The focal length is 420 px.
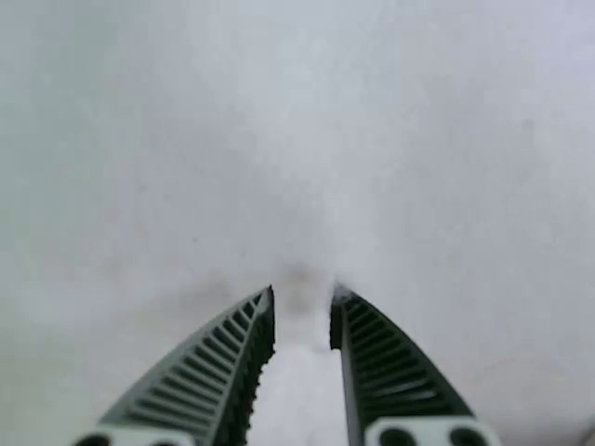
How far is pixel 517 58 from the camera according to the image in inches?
5.19

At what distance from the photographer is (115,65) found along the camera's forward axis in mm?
134

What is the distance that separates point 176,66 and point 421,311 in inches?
4.45

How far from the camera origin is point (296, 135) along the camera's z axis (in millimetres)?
136

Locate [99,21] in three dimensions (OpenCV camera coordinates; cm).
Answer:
(-5.8, -6.1, 13.2)

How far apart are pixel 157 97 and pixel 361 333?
9.4 cm

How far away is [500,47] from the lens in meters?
0.131

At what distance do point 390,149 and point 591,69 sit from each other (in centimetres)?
6.7

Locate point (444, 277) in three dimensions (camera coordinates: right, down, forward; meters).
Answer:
(0.052, 0.020, 0.141)

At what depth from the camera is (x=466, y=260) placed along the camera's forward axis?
0.140 m

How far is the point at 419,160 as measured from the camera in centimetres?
13.7

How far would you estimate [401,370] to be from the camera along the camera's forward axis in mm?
91

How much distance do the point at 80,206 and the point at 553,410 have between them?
0.173 m

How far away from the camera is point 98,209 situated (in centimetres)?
13.9

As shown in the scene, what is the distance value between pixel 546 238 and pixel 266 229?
9.2cm

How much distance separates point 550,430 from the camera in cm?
14.4

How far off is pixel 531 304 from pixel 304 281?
0.076 m

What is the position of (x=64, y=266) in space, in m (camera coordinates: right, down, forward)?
(-0.074, 0.016, 0.140)
